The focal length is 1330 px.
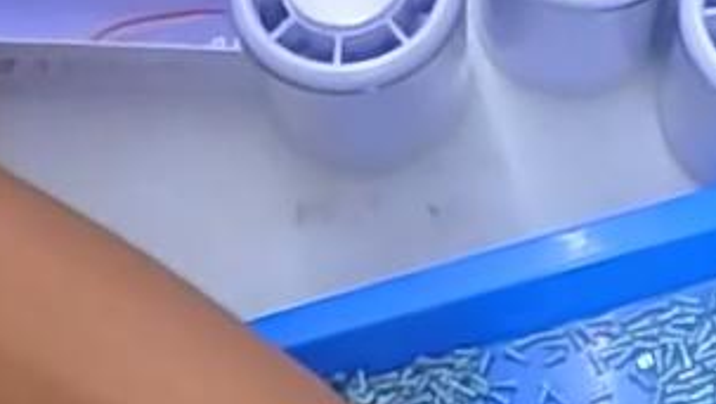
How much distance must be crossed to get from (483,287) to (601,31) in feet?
0.284

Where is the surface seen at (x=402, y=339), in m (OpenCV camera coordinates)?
(0.012, 0.035, 0.339)

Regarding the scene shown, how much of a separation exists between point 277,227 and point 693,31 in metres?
0.125

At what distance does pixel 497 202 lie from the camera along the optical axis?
368mm

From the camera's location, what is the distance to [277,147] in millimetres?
375

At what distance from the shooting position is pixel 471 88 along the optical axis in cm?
37.1

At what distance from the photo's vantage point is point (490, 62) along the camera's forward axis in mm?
371

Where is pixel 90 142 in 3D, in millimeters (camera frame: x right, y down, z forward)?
(-76, -17, 388)

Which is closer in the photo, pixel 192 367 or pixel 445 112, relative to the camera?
pixel 192 367

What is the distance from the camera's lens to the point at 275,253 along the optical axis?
36.4 cm

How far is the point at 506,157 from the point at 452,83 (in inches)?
1.01

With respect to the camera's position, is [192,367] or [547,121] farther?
[547,121]

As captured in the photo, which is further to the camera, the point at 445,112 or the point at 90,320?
the point at 445,112

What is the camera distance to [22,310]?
0.300 m

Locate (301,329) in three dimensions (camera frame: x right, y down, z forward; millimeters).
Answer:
(-14, 32, 335)

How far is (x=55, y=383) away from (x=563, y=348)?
0.418 feet

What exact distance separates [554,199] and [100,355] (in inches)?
5.40

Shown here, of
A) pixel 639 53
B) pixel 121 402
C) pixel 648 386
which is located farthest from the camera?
pixel 639 53

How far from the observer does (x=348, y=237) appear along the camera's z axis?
1.190 feet

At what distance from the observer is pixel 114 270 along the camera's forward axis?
311 millimetres

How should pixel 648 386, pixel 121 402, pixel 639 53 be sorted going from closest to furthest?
pixel 121 402, pixel 648 386, pixel 639 53

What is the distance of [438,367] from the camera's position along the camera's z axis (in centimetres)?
34.6

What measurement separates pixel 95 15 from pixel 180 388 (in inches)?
5.37
